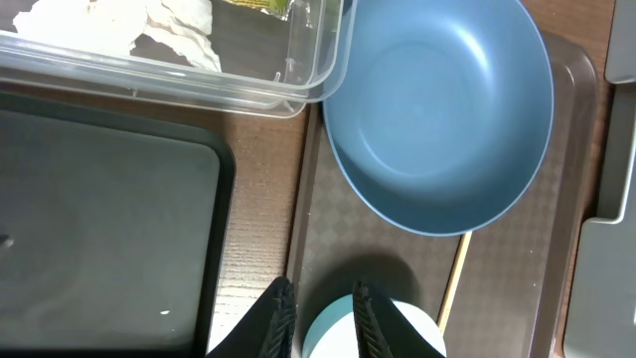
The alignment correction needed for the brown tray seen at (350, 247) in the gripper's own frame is 26 millimetres to the right and 102 millimetres down.
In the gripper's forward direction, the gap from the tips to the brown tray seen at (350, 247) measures 153 millimetres.
